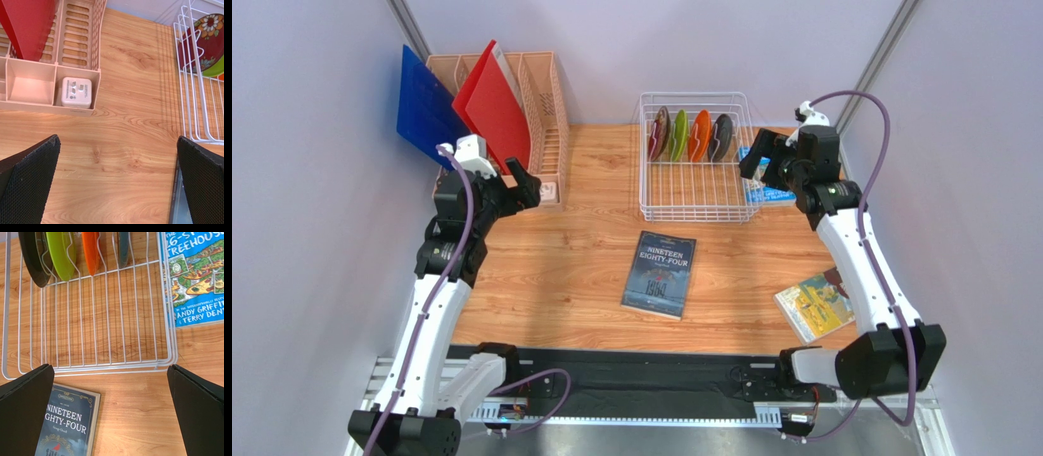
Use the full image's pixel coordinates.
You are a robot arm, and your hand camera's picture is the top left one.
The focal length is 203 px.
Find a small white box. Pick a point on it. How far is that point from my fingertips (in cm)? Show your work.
Where the fingertips would meet: pixel (117, 139), depth ≈ 14.9 cm
Small white box: pixel (76, 92), depth ≈ 38.9 cm
Forward = object depth - fingertip depth = 38.9 - 14.9 = 24.0 cm
Right of the fingertips ≈ -8.0 cm
Down from the fingertips ≈ -6.0 cm
Distance = √(forward² + right² + down²) = √(24.0² + (-8.0)² + (-6.0)²) = 26.0 cm
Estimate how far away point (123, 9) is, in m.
0.581
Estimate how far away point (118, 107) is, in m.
0.478
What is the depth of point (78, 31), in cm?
50.9
